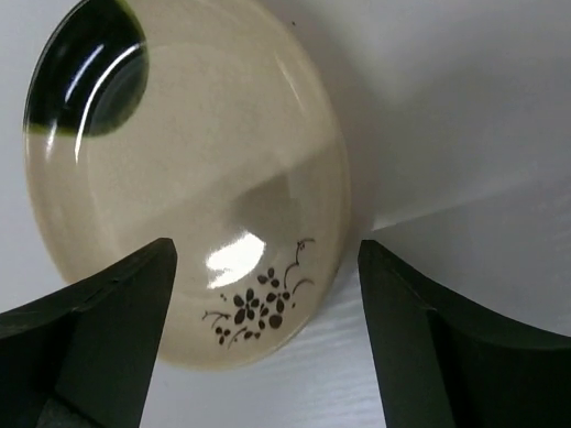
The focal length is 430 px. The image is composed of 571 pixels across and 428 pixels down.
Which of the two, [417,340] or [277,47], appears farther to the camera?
[277,47]

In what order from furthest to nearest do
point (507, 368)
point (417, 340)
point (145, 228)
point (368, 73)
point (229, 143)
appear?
point (145, 228) > point (229, 143) > point (368, 73) > point (417, 340) > point (507, 368)

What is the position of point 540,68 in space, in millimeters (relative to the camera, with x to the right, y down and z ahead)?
(70, -40, 116)

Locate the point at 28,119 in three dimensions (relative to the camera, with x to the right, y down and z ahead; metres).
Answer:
(-0.111, -0.041, 0.182)

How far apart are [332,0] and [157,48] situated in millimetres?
71

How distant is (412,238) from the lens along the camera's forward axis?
0.141 metres

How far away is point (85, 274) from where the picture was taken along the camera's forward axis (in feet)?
0.656

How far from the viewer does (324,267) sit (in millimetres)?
151

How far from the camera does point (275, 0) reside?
0.467 feet

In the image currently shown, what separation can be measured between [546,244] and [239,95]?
0.363ft

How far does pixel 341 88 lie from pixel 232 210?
0.204 ft

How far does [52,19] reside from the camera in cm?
18.6

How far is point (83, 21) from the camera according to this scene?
0.160m

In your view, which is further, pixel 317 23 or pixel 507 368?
pixel 317 23

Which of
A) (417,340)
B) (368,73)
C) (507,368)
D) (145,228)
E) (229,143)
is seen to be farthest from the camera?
(145,228)

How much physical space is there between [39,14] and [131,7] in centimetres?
6.6

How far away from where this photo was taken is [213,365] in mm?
174

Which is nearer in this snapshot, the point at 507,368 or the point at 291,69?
the point at 507,368

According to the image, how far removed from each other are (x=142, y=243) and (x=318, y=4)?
0.402ft

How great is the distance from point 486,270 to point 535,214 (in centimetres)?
2.2

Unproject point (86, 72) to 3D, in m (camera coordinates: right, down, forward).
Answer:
(-0.081, -0.058, 0.172)

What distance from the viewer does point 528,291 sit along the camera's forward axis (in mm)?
130

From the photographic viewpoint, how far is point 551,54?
11.4cm
